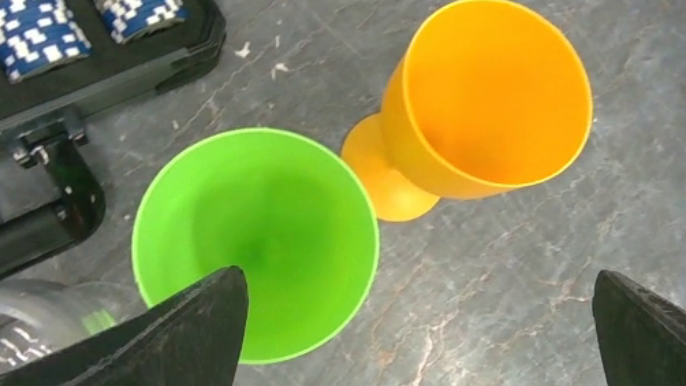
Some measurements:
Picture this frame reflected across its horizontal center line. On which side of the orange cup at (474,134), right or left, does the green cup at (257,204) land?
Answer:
Left.
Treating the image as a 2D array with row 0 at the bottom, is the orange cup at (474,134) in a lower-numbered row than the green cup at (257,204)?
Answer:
No.
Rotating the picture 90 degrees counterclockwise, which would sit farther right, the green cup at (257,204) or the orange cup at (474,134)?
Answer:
The green cup.
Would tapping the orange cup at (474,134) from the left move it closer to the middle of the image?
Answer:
No.
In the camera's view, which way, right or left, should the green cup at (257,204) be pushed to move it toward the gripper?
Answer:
Right.
